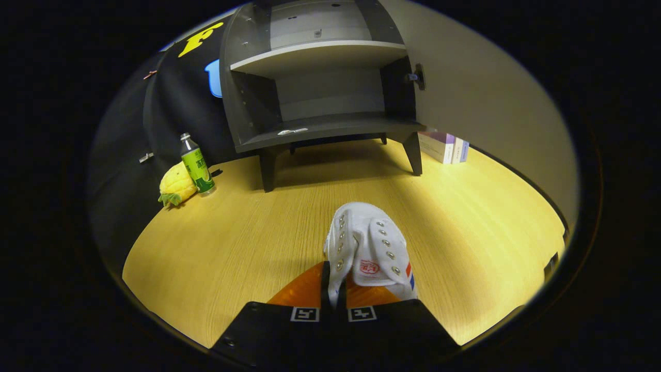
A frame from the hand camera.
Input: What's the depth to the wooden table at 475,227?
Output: Roughly 194 mm.
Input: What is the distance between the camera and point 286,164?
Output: 462 mm.
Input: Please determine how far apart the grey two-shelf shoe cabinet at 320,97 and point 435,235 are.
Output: 507 mm
